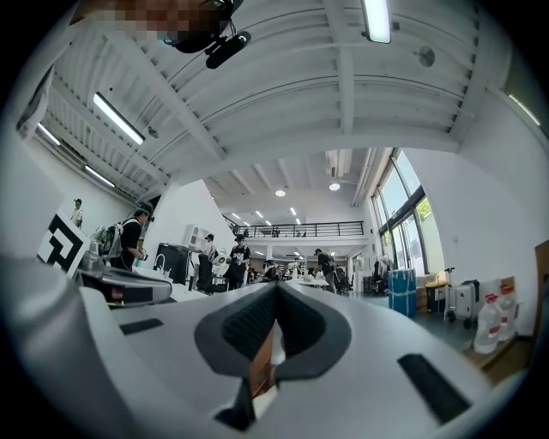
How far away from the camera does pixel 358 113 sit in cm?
122.8

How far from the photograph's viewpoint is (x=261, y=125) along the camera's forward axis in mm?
1582

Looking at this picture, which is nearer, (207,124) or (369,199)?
(207,124)

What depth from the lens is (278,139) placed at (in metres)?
1.702

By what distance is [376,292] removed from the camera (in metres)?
4.120

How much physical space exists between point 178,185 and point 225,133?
6.180 ft

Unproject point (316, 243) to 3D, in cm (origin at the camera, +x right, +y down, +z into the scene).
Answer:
(203.0, 128.0, 656.1)

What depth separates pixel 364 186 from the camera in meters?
5.616

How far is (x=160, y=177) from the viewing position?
2.466 metres

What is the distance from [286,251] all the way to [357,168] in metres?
5.650

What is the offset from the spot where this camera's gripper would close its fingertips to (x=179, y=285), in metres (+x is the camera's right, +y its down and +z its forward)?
(-1.303, 0.853, 1.277)

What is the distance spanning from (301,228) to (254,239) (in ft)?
8.992

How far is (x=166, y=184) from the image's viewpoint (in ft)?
8.592

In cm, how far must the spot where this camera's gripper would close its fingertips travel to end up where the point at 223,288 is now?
256.3

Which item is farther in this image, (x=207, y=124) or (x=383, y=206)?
(x=383, y=206)

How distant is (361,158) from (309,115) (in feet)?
15.309

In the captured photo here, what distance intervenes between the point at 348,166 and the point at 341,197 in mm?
1965

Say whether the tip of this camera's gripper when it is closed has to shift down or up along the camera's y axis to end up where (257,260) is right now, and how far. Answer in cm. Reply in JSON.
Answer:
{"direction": "down", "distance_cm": 243.9}

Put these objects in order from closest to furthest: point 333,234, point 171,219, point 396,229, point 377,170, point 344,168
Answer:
1. point 171,219
2. point 396,229
3. point 377,170
4. point 344,168
5. point 333,234

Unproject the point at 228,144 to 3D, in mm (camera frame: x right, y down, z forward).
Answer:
(-803, -1226, 1897)

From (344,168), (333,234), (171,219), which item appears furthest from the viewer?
(333,234)

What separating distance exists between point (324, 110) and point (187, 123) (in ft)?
5.981

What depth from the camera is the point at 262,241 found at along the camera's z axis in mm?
7192

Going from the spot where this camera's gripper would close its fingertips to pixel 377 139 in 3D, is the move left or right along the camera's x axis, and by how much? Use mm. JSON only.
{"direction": "right", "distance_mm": 1286}

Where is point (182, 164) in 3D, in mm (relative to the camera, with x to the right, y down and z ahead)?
(-2025, -1163, 2283)

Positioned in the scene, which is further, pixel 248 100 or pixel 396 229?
pixel 396 229

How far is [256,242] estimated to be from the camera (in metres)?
7.260
